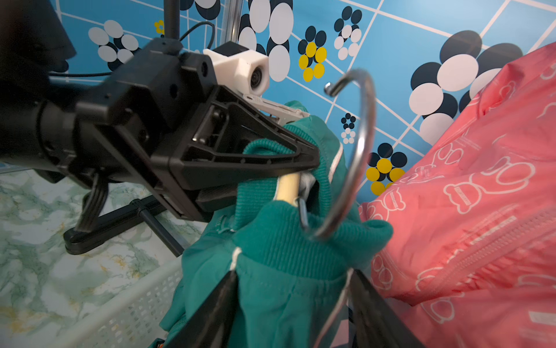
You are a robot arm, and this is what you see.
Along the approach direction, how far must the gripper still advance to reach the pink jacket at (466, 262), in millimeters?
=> 72 millimeters
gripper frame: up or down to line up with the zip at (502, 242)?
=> down
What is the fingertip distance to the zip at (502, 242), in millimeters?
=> 199 millimeters
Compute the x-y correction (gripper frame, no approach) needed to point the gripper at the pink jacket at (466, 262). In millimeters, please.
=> right: 174 millimeters; down: 74 millimeters
